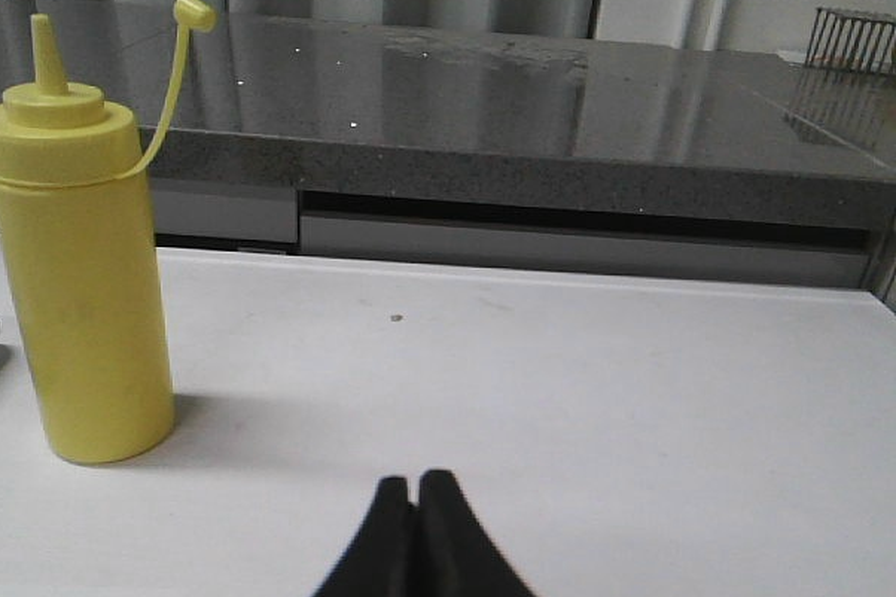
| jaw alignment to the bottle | left by 14 cm, up by 3 cm |
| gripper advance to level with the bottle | 19 cm |
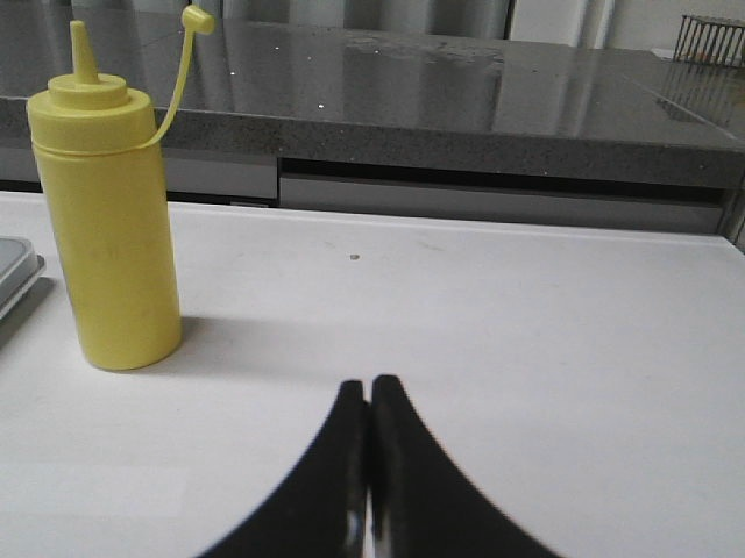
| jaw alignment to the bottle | left by 14 cm, up by 3 cm |
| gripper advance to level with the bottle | 20 cm |
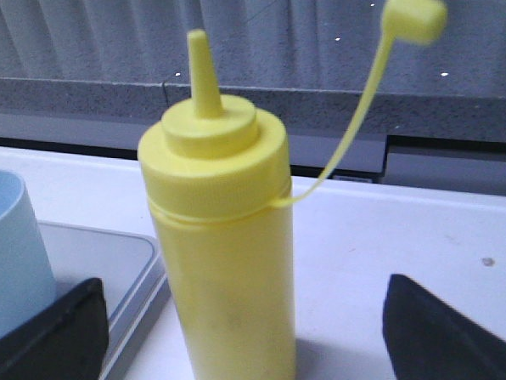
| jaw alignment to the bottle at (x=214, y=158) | left by 1 cm, up by 3 cm |
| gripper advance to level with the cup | 10 cm |
